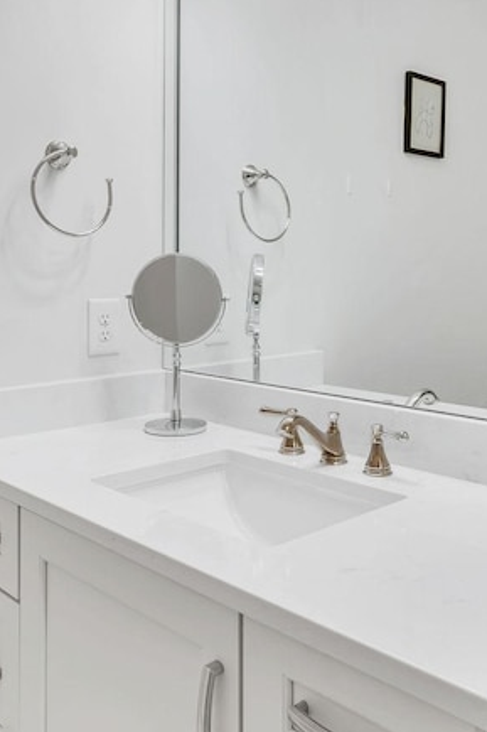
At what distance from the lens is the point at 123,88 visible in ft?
6.04

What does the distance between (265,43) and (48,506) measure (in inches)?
42.2

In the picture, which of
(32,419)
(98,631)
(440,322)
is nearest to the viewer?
(98,631)

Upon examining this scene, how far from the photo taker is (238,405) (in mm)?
1827

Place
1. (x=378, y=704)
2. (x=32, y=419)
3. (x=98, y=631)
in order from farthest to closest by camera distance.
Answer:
(x=32, y=419) → (x=98, y=631) → (x=378, y=704)

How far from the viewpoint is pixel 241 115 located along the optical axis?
5.82 feet

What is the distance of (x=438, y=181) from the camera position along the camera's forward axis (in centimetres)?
140

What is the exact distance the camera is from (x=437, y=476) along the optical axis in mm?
1400

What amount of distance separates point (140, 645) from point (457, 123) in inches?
37.8

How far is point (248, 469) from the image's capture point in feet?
5.12

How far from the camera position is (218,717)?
996 mm

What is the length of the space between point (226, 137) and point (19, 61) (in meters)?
0.47

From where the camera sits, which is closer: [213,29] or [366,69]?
[366,69]

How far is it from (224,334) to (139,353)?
0.74 feet

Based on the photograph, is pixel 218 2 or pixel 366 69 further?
pixel 218 2

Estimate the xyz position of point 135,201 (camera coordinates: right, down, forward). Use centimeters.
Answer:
(-25, -39, 190)

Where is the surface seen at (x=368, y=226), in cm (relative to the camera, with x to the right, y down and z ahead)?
(24, -27, 154)

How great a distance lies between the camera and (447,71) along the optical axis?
136cm

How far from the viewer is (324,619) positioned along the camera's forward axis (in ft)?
2.79

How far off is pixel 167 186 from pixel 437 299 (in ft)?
2.64

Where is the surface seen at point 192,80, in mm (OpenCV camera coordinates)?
(-121, -684, 1876)

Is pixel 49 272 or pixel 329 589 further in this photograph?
pixel 49 272

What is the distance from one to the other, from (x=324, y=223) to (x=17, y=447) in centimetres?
75
